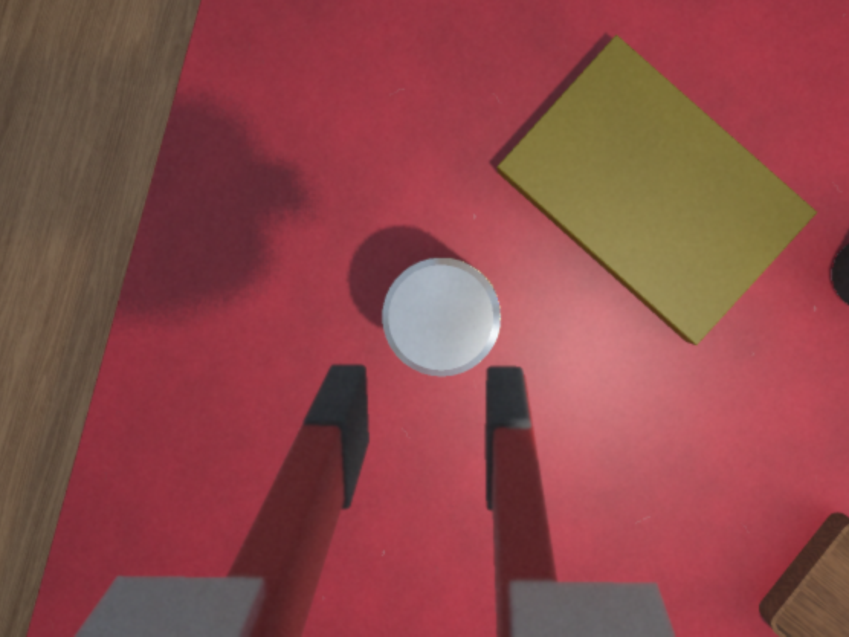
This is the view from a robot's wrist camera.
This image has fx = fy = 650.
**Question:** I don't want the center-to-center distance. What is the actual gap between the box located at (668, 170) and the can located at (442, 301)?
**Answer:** 6.2 cm

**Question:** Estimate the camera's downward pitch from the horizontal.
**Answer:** 83°

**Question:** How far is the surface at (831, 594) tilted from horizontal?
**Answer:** 0°

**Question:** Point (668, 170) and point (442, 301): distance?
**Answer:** 19.8 cm

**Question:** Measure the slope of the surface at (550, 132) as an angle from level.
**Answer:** 0°

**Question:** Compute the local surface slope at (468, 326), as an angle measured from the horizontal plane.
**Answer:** 0°

